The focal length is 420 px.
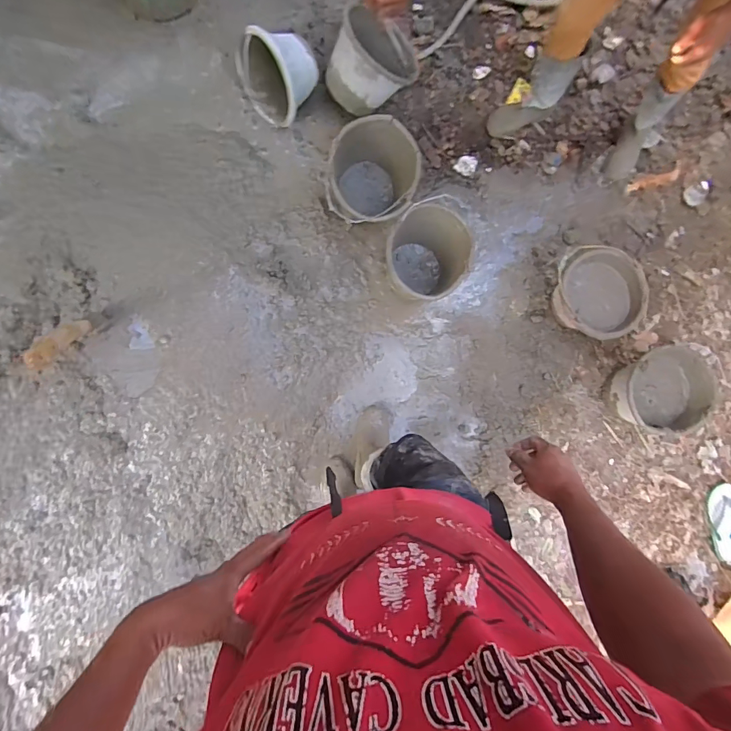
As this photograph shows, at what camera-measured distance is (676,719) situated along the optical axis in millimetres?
210

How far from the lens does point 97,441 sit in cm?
127.6

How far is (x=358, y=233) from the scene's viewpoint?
5.035 ft

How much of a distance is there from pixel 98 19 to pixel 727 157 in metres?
2.423

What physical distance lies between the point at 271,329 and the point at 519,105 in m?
1.294

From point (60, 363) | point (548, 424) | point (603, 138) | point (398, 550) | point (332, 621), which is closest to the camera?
point (332, 621)

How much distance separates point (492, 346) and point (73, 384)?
139.8cm

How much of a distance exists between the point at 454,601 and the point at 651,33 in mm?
2414

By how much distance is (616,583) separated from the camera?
437mm

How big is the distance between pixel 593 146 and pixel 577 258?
1.920ft

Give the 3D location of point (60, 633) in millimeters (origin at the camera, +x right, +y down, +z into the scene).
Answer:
(-948, 836, 1271)

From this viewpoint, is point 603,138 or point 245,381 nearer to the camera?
point 245,381

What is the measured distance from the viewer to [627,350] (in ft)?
5.291

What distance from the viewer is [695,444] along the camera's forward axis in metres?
1.583

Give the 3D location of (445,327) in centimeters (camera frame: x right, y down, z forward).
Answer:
(29.5, -13.7, 156.1)

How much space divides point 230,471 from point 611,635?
115.5 cm

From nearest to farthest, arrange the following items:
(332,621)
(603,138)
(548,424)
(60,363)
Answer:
(332,621)
(60,363)
(548,424)
(603,138)

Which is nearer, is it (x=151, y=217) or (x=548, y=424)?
(x=151, y=217)

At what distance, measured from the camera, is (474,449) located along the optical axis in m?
1.497

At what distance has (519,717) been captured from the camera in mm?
206

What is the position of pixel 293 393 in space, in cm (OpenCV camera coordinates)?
(-23.8, 9.3, 138.4)

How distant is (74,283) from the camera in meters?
1.269

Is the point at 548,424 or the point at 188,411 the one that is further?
the point at 548,424
